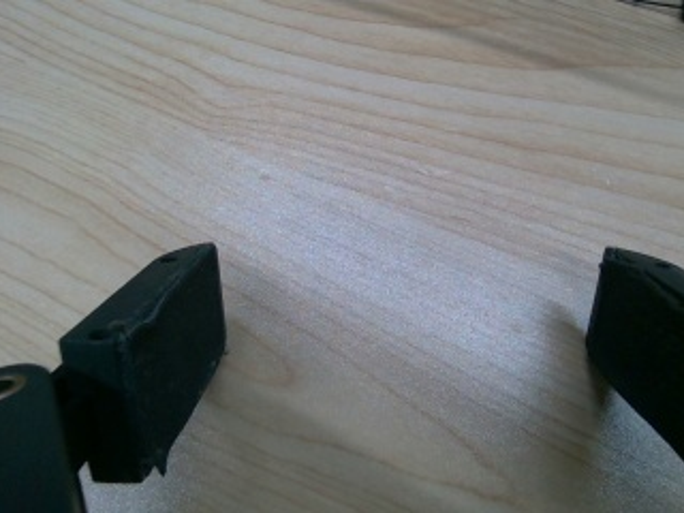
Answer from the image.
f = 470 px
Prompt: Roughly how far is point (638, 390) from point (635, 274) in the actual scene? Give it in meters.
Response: Estimated: 0.019 m.

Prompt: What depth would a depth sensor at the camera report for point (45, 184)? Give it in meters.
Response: About 0.126 m from the camera.

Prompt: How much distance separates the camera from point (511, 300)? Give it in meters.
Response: Depth: 0.105 m.

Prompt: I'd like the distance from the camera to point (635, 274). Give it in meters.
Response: 0.075 m.

